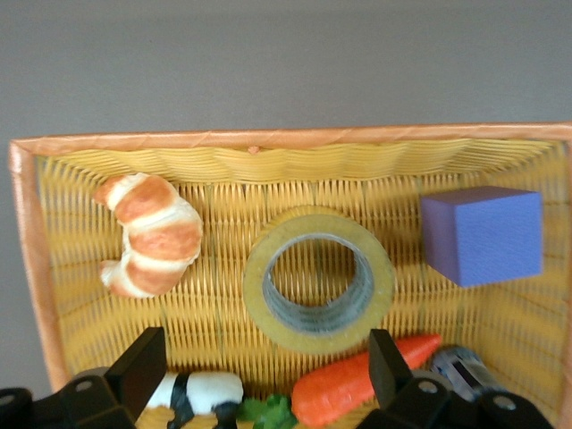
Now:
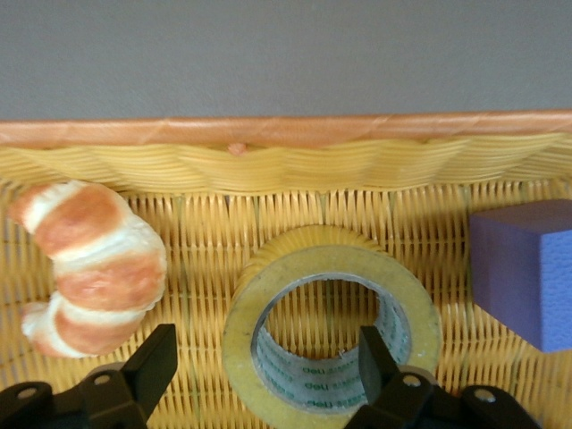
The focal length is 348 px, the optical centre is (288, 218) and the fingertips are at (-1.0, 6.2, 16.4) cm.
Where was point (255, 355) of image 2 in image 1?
[265, 292]
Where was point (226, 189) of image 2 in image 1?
[244, 179]
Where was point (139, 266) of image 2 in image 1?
[186, 230]
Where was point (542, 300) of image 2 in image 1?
[458, 251]
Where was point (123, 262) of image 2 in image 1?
[176, 227]
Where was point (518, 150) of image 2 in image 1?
[445, 150]
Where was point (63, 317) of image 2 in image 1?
[133, 266]
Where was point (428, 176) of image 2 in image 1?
[389, 169]
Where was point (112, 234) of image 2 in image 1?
[168, 208]
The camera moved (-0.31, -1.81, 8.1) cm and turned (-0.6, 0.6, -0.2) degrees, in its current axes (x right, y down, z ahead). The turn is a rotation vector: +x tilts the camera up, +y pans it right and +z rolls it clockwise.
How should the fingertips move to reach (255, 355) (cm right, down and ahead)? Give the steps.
In image 1: (265, 292)
Lens distortion: small
With the camera's turn undone = (265, 292) rotated by (0.6, -0.6, 0.2) degrees = (261, 288)
Disparity in y = 288 - 355 = -67 px
Pixels from centre = 288 - 218 = 70 px
Depth = (focal length * move down - pixels from centre * move ahead) / disparity = (348 * (-1.81) - 70 * 8.1) / (-67) = (-629.88 - 567) / (-67) = -1196.88 / (-67) = 17.9 cm
Right of the camera = (x - centre x) * depth / focal length = (255 - 288) * 17.9 / 348 = -1.7 cm
Down from the camera = (y - centre y) * depth / focal length = (355 - 218) * 17.9 / 348 = 7.0 cm
Offset = (right, down, depth) - fingertips = (-1.7, 7.0, 17.9) - (-1.0, 6.2, 16.4) = (-0.7, 0.8, 1.5) cm
Is that point where the fingertips would close? maybe
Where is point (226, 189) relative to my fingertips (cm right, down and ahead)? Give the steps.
In image 1: (244, 179)
Lens distortion: small
With the camera's turn undone = (244, 179) rotated by (0.6, -0.6, 0.2) degrees = (240, 175)
Disparity in x = 240 - 226 = 14 px
Pixels from centre = 240 - 288 = -48 px
Depth = (focal length * move right - pixels from centre * move ahead) / disparity = (348 * (-0.31) - (-48) * 8.1) / 14 = (-107.88 - (-388.8)) / 14 = 280.92 / 14 = 20.1 cm
Right of the camera = (x - centre x) * depth / focal length = (226 - 288) * 20.1 / 348 = -3.6 cm
Down from the camera = (y - centre y) * depth / focal length = (189 - 218) * 20.1 / 348 = -1.7 cm
Offset = (right, down, depth) - fingertips = (-3.6, -1.7, 20.1) - (-1.0, 6.2, 16.4) = (-2.6, -7.9, 3.7) cm
Is that point where the fingertips would close? no
